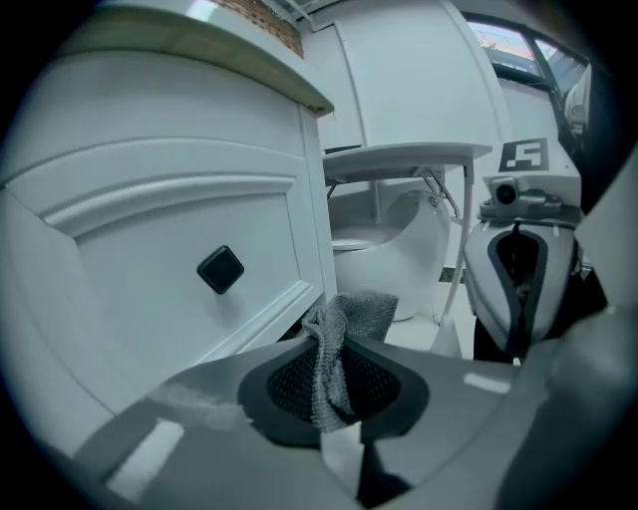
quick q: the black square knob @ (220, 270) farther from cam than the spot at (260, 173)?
Nope.
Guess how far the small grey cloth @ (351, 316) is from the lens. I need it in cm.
11.9
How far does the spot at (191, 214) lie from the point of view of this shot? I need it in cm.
8.8
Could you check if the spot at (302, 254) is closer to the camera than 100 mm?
Nope.
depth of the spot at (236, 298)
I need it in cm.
12.7
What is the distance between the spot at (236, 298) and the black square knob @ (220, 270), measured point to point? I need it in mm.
40
